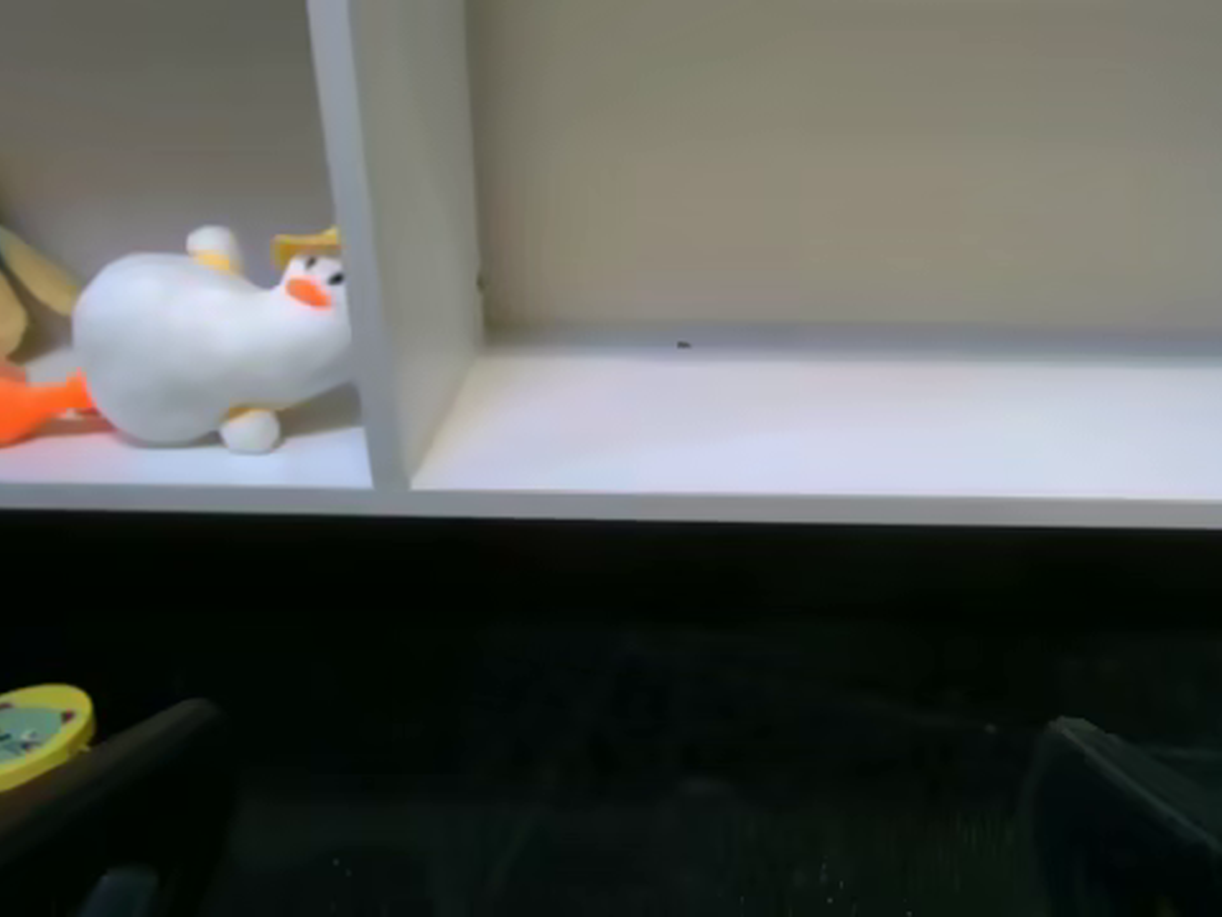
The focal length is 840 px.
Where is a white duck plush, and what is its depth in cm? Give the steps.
Position in the image: (210, 352)
Opposite edges: (150, 442), (153, 256)
Apparent size = sqrt((153 - 150)^2 + (442 - 256)^2) = 186 px
Actual size: about 7.1 cm
Distance from the camera = focal length * actual size / apparent size = 840 * 7.1 / 186 = 32.1 cm
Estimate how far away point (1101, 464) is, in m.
0.34
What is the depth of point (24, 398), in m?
0.33
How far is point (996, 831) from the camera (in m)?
0.28
